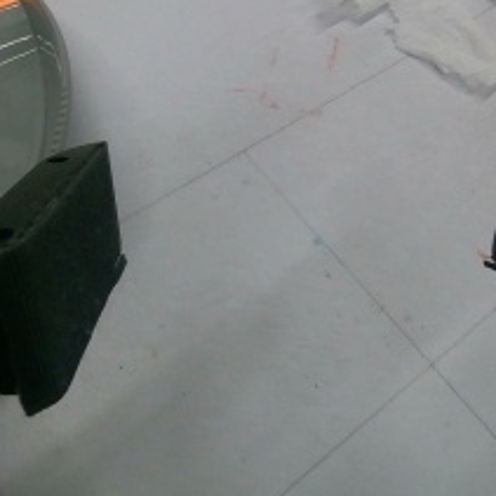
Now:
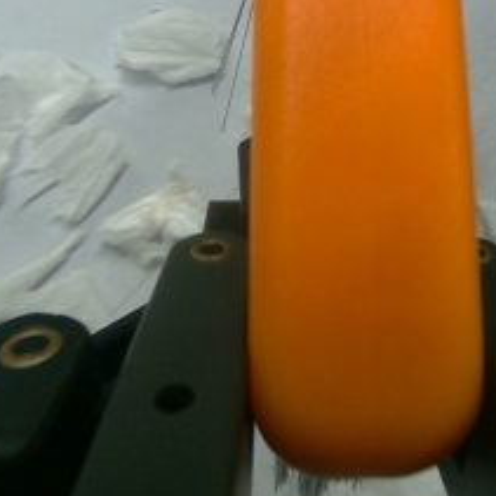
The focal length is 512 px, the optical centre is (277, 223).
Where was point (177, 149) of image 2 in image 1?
out of view
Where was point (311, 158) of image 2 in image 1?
out of view
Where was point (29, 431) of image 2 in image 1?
on the gripper
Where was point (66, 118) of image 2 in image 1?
out of view
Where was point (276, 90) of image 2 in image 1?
moved
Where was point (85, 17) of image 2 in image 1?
out of view
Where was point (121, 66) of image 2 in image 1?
out of view
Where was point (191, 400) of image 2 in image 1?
on the gripper
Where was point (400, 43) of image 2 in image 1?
out of view
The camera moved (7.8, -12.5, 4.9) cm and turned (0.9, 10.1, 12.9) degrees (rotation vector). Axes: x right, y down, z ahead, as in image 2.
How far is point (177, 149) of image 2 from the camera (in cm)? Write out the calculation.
In image 1: out of view, so can't triangulate
Depth by eye ≈ 21.2 cm
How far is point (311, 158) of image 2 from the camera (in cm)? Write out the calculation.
In image 1: out of view, so can't triangulate
Depth by eye ≈ 6.5 cm
